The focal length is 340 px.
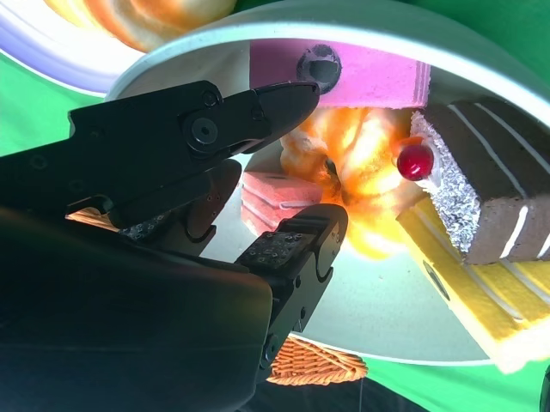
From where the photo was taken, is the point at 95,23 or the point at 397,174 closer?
the point at 95,23

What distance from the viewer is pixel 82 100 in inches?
9.89

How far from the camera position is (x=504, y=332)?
10.4 cm

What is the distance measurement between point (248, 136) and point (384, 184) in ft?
0.318

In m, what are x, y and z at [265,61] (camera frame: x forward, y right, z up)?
(0.130, -0.005, 0.056)

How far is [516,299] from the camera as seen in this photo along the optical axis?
0.354ft

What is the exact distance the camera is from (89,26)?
13.1cm

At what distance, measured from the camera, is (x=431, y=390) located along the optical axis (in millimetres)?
472

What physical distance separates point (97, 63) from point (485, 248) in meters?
0.235

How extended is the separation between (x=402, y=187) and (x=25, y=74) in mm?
281

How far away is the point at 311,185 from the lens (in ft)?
0.584

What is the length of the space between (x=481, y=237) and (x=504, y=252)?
1.3 centimetres

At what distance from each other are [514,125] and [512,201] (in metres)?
0.040

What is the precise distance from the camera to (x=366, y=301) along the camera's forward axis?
208 mm

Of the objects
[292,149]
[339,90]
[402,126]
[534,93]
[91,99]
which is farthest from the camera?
[91,99]

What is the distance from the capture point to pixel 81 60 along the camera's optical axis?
21.3cm

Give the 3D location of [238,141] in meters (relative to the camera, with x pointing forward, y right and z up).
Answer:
(0.084, -0.010, 0.016)

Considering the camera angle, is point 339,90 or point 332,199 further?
point 332,199

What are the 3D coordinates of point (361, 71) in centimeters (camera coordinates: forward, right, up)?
(11.7, 2.9, 4.7)

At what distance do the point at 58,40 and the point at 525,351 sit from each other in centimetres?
28.6

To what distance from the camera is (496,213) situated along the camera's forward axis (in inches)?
3.84

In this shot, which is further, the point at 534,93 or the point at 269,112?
the point at 269,112

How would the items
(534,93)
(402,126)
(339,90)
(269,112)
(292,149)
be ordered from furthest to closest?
(292,149) → (402,126) → (339,90) → (269,112) → (534,93)
